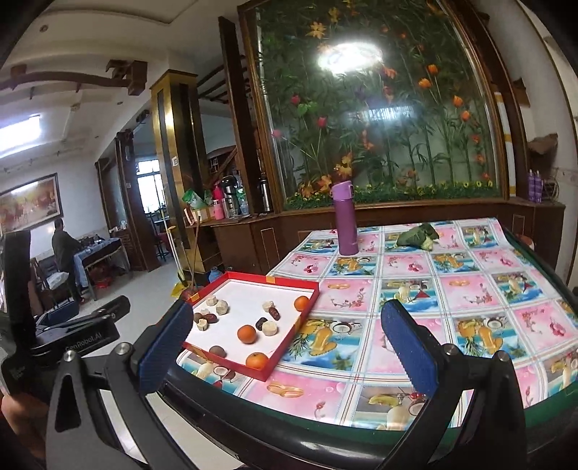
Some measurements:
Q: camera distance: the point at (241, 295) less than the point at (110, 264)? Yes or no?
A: Yes
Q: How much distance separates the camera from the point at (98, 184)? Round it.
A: That's 12 ft.
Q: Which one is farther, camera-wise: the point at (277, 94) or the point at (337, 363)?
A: The point at (277, 94) is more distant.
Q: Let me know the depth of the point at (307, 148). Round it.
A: It's roughly 5 ft from the lens.
